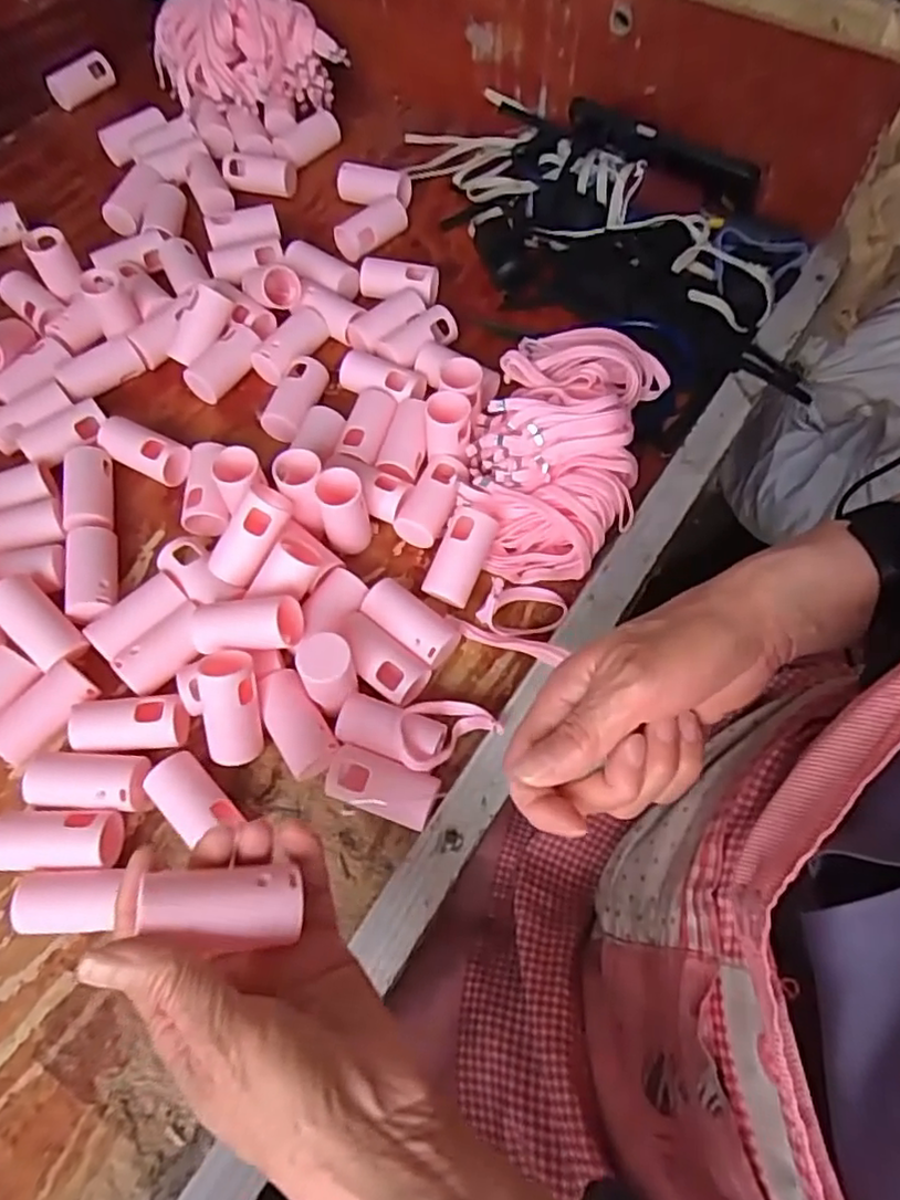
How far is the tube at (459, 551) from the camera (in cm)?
46.0
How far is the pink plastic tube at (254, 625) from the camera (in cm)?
42.0
